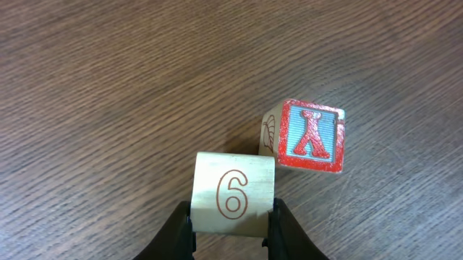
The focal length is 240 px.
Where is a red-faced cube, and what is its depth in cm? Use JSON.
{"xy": [302, 125], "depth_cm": 10.3}
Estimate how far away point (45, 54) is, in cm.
12.1
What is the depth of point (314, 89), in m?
0.141
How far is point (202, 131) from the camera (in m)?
0.127
